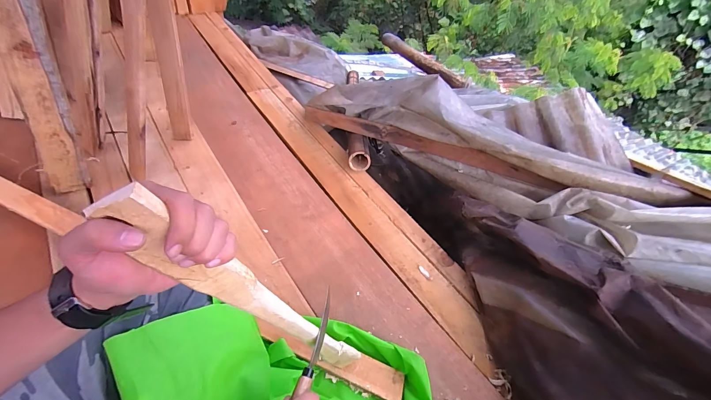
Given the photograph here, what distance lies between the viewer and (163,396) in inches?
15.10

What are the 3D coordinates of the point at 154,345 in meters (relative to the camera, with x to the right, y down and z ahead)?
(-0.259, 0.188, 0.418)

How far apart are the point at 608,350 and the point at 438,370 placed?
28.2cm

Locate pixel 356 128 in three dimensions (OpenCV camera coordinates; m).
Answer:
(0.002, -0.232, 1.048)

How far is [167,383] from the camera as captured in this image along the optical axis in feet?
1.294

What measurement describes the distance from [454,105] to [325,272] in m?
0.561

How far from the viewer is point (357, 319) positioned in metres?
0.685

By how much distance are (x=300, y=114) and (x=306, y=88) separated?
17.15 inches

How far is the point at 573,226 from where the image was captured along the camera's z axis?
28.38 inches

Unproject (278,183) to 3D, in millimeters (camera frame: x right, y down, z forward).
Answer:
(-220, -46, 931)

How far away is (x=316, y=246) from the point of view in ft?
2.606

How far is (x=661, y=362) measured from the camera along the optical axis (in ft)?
1.549

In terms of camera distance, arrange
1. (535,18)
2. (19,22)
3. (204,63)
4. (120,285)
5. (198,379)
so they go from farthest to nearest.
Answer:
(535,18)
(204,63)
(19,22)
(198,379)
(120,285)

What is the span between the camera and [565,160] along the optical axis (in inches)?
31.67

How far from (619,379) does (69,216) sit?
1110 millimetres

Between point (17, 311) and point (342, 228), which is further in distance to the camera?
point (342, 228)

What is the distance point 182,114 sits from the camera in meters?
0.971

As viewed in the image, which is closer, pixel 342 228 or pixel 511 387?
pixel 511 387

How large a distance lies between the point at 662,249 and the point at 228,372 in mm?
807

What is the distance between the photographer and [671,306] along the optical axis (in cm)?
51.0

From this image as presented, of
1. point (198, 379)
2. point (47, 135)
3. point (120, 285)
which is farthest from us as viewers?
point (47, 135)

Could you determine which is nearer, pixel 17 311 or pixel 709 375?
pixel 17 311

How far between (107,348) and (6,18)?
2.052 feet
